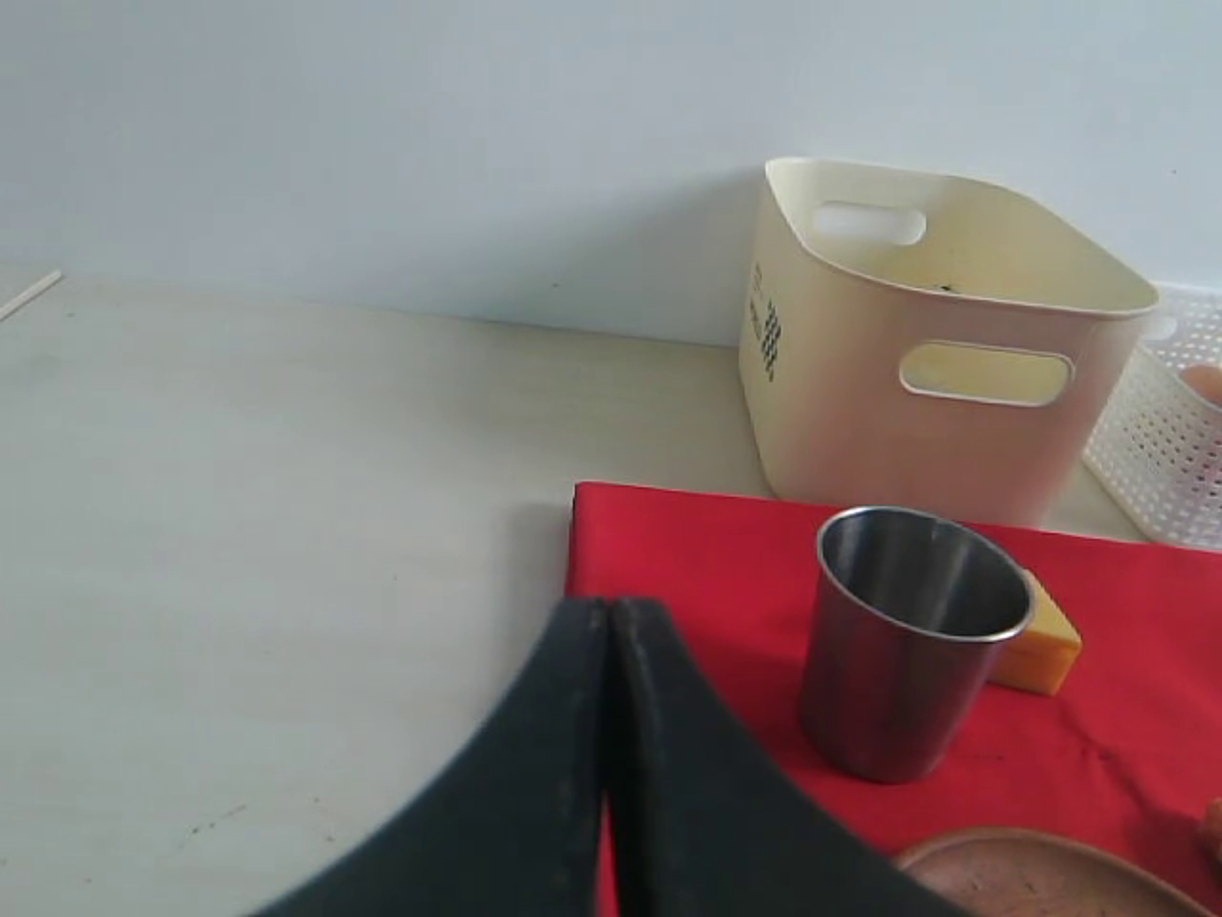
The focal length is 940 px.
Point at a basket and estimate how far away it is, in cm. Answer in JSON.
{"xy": [940, 335], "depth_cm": 44.0}
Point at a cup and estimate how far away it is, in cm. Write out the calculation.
Position in the image: (923, 600)
Endpoints: (904, 780), (929, 514)
Size in the image = sqrt((929 - 904)^2 + (780 - 514)^2) = 267 px
True size ≈ 9.8 cm
Distance = focal length * true size / size in the image = 940 * 9.8 / 267 = 34.5 cm
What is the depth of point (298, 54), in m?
0.606
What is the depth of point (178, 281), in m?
0.690
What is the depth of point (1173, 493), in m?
0.517
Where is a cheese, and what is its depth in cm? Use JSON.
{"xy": [1037, 660], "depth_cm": 38.9}
